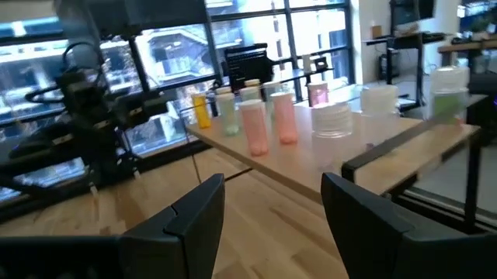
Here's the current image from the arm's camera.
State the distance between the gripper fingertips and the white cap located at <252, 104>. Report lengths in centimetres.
17.9
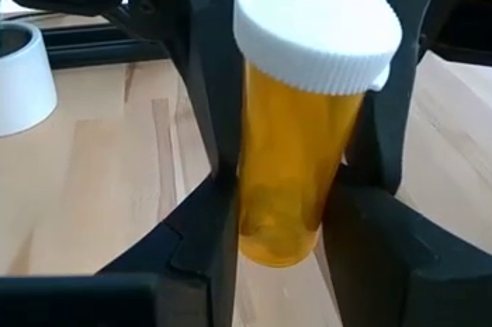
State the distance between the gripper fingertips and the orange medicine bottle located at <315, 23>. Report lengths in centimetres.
4.8
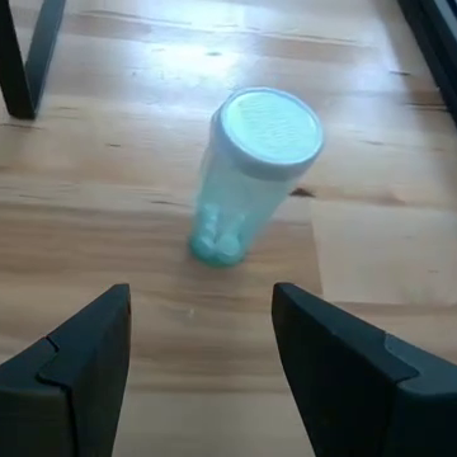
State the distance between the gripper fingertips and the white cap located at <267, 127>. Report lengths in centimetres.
4.6
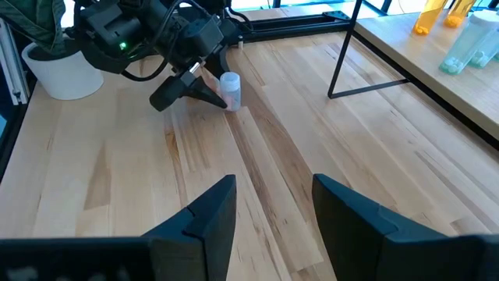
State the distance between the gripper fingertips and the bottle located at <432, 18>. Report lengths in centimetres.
38.1
